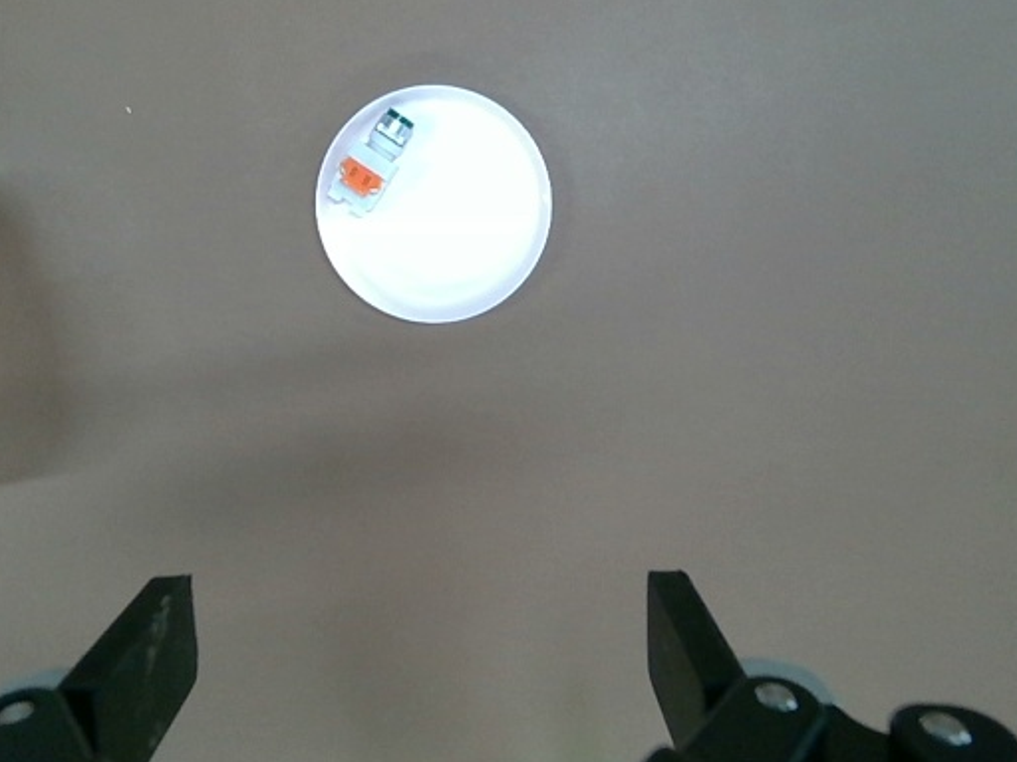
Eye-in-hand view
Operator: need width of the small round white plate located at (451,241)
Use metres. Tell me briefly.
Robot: Width-wise, the small round white plate located at (451,241) comes in at 0.184 m.
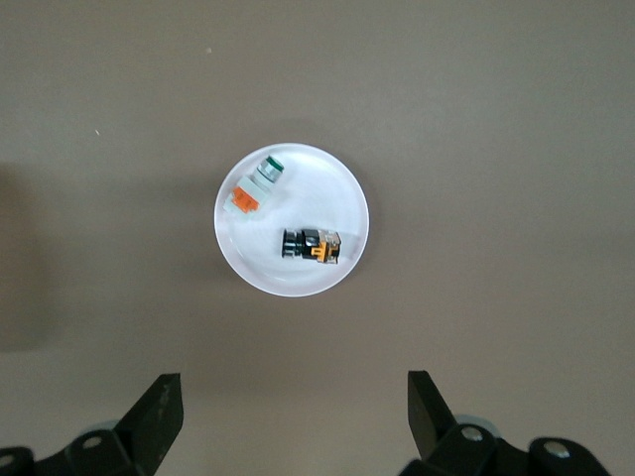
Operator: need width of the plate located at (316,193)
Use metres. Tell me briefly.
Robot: Width-wise, the plate located at (316,193) comes in at 0.185 m.
